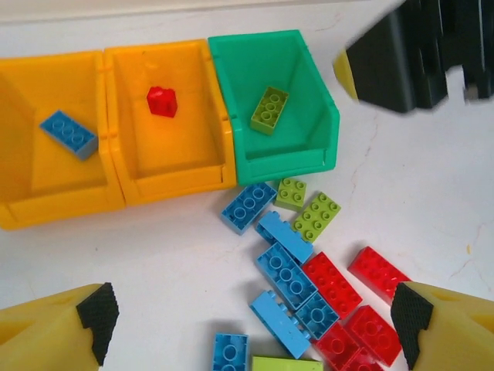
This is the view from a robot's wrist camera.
<question>If I tell you to grab whichever is farther left in the image, which do you take, the blue lego near [276, 264] or the blue brick near [72, 135]? Format: JSON</question>
<answer>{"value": "the blue brick"}</answer>
<question>Which is nearer to bumping into the bottom border of the picture: the red lego near [343, 299] or the blue brick near [72, 135]? Format: JSON</question>
<answer>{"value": "the red lego"}</answer>
<question>Would a robot that believes the blue lego near [276, 264] is further left than the blue brick near [72, 135] in this view be mistaken? Format: JSON</question>
<answer>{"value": "yes"}</answer>
